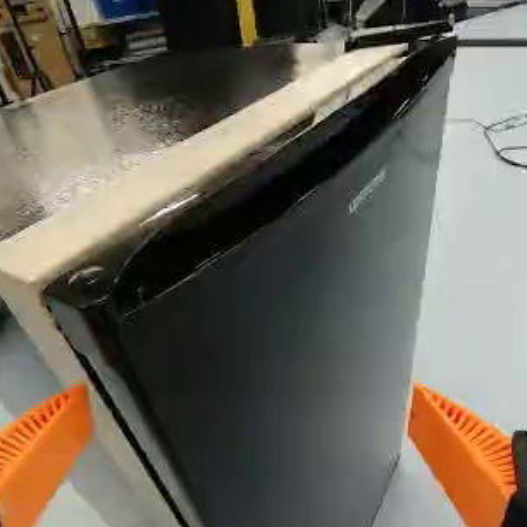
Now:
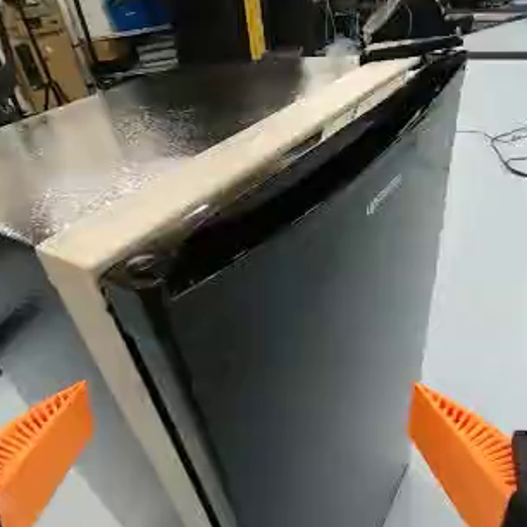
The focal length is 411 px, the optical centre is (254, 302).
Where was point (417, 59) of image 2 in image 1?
[406, 45]
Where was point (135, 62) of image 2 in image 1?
[124, 50]
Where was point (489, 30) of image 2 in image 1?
[483, 16]
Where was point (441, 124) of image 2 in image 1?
[430, 113]
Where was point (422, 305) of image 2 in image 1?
[412, 302]
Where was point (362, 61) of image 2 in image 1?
[348, 47]
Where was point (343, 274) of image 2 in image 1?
[324, 277]
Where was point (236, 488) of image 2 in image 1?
[210, 506]
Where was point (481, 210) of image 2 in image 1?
[474, 201]
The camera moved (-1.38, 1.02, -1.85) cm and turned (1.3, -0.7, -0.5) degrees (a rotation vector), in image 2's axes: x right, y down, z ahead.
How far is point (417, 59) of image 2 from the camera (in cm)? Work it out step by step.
Match in image 1: (406, 45)
Lens distortion: small
Without the rotation = (406, 45) rotated by (-1.3, 0.7, 0.5) degrees = (412, 58)
Shift in x = 412 - 417 = -5 px, too small to triangulate
Estimated depth ~ 42.7 cm
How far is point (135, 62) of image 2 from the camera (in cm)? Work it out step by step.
Match in image 1: (124, 50)
Lens distortion: small
Without the rotation = (124, 50) rotated by (-1.3, 0.7, 0.5) degrees = (133, 62)
Shift in x = 133 - 135 = -2 px, too small to triangulate
Estimated depth ~ 433.8 cm
